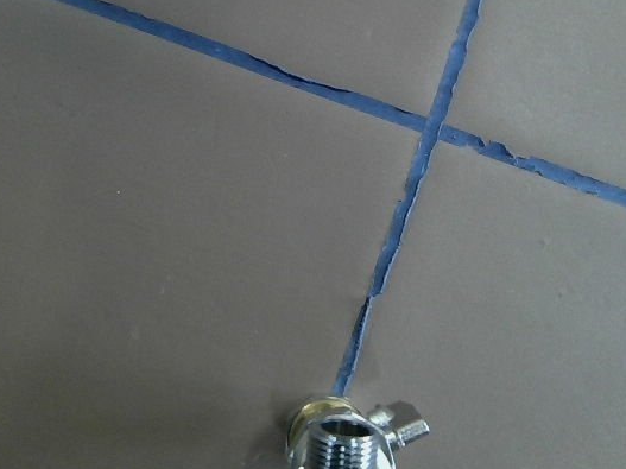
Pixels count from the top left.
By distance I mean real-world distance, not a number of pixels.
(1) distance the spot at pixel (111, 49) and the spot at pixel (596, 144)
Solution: 29.4 cm.
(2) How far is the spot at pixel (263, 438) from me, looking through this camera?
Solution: 29.6 cm.
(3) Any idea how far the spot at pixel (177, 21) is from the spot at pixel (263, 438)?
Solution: 24.6 cm.
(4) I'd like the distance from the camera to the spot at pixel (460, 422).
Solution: 30.4 cm.
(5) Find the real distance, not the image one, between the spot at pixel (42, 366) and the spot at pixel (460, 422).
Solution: 22.9 cm.
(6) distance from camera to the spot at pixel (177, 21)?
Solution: 32.6 cm.
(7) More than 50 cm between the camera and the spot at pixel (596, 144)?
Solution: No.
